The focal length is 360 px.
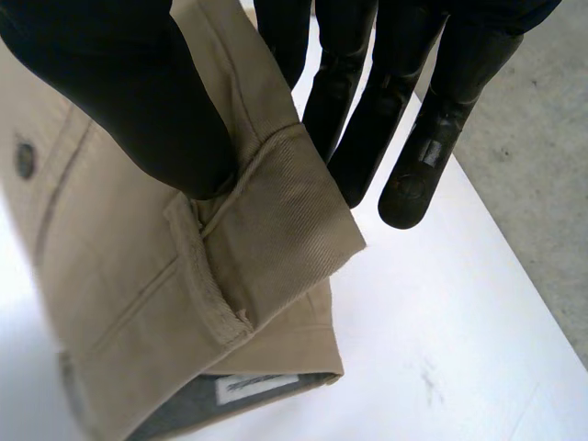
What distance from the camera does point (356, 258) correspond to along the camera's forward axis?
399 mm

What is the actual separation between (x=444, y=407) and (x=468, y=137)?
484 mm

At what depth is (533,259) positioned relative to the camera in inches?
24.82

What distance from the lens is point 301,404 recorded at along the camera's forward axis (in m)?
0.29

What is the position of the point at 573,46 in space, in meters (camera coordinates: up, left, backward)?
(0.255, -0.421, -0.535)

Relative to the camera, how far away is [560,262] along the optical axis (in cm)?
60.2

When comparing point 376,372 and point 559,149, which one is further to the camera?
point 559,149

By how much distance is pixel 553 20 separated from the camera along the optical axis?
1.790ft

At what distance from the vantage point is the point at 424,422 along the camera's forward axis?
35.1 cm

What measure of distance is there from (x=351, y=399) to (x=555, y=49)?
0.59 metres

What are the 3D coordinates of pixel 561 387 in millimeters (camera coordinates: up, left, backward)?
(-252, -401, -531)

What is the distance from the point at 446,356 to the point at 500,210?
36.0cm

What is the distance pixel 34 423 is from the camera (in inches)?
7.82

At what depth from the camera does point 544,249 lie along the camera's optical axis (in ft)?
2.02

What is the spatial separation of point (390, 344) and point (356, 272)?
81 mm

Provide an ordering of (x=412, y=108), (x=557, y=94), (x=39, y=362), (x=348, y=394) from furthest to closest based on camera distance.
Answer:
1. (x=412, y=108)
2. (x=557, y=94)
3. (x=348, y=394)
4. (x=39, y=362)

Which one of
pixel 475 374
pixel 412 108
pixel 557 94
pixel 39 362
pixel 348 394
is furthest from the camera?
pixel 412 108

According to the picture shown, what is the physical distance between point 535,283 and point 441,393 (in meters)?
0.38

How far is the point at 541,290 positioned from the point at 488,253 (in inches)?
5.68

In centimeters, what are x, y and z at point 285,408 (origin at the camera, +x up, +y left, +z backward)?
(-14.9, 0.4, -28.0)

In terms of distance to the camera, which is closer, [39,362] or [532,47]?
[39,362]

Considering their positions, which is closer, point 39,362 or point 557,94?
point 39,362

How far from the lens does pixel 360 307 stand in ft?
1.22
